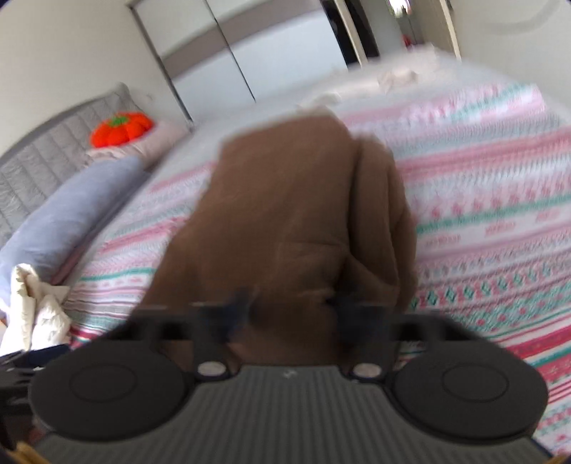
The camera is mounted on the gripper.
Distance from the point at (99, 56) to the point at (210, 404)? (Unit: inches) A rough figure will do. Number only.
95
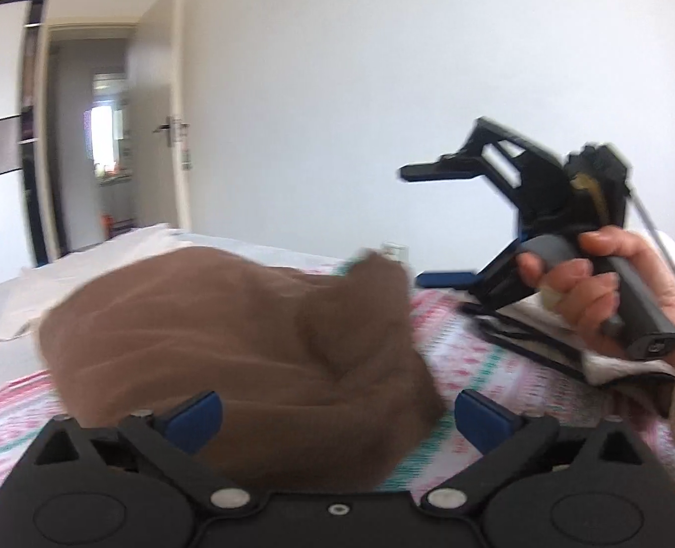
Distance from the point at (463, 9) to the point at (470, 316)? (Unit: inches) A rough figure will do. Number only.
44
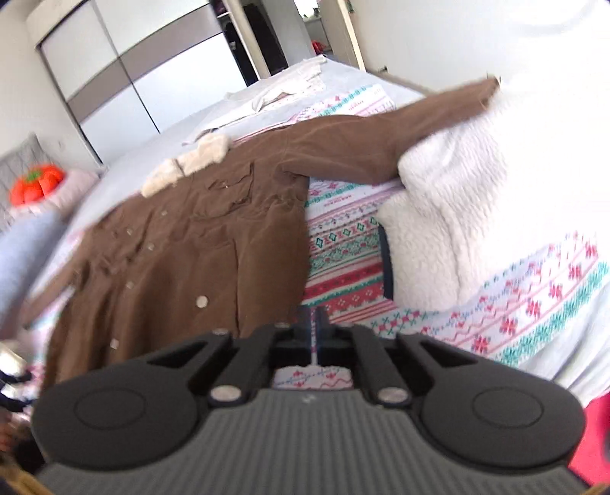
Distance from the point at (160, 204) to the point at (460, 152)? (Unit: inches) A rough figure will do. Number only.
23
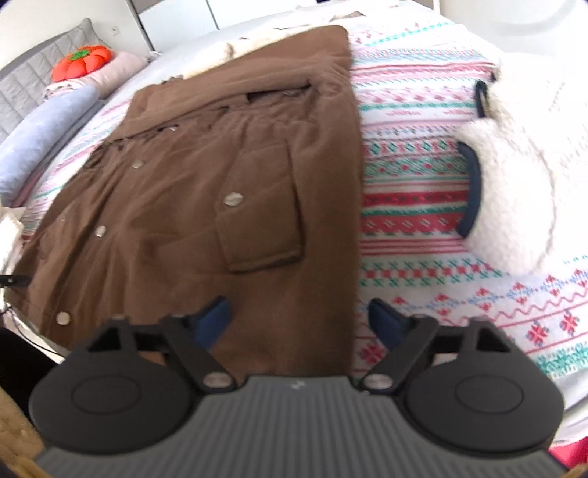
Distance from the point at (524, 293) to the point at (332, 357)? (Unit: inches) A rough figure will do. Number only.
5
